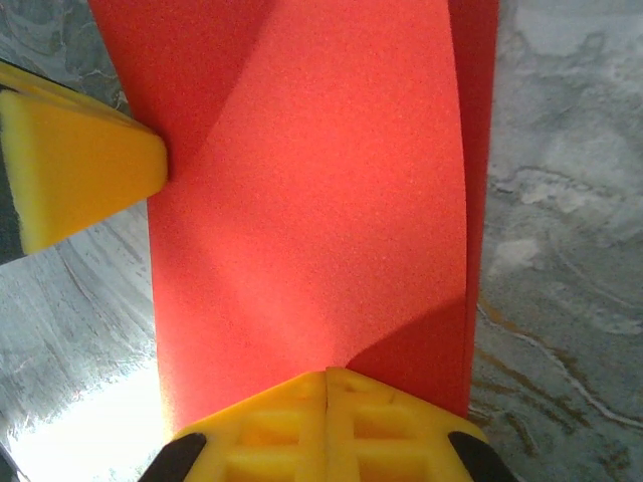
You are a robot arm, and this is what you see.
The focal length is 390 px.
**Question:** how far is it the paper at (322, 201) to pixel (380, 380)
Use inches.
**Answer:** 1.6 inches.

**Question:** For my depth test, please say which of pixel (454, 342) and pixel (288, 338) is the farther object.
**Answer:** Pixel (288, 338).

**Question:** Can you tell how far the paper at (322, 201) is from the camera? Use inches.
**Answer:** 3.4 inches.

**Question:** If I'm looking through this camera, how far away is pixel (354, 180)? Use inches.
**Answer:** 3.1 inches.

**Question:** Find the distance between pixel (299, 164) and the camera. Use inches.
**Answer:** 3.4 inches.

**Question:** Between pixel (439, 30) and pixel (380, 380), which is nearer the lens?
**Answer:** Pixel (439, 30).

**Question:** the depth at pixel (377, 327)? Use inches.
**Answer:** 3.3 inches.

